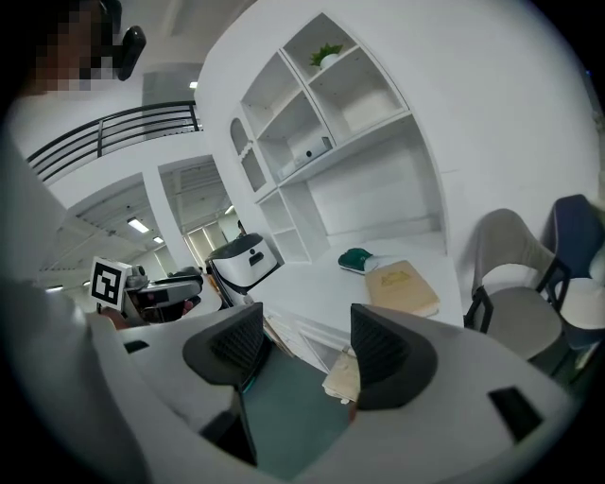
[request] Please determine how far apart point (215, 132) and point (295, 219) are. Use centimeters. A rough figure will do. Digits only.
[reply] 177
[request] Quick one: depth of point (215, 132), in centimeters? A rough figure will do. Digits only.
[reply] 142
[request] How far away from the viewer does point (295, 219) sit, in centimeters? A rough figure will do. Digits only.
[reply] 85
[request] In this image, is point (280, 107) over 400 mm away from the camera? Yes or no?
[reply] yes
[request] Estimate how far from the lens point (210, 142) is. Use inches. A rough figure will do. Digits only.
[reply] 63
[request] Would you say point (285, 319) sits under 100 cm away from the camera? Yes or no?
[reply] yes
